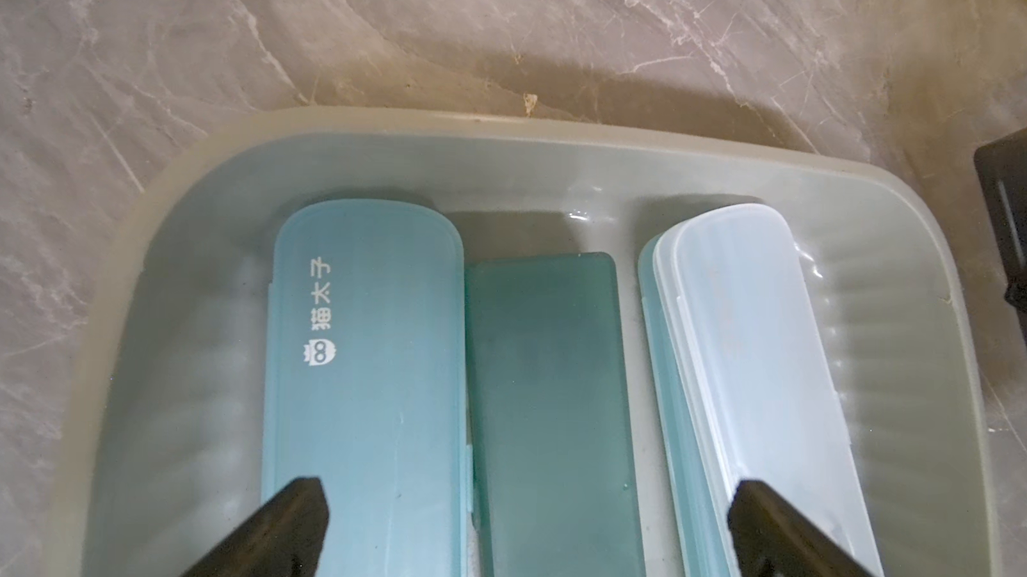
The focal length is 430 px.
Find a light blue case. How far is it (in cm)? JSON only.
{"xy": [368, 386], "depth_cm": 16.6}
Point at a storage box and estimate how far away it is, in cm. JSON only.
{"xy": [501, 130], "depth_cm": 15.4}
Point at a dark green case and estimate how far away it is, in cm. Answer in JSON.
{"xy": [547, 386], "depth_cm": 18.5}
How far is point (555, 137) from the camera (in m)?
0.160
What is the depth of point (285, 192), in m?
0.160
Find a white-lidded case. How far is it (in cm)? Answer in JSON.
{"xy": [760, 354], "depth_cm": 20.9}
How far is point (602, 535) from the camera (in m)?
0.184
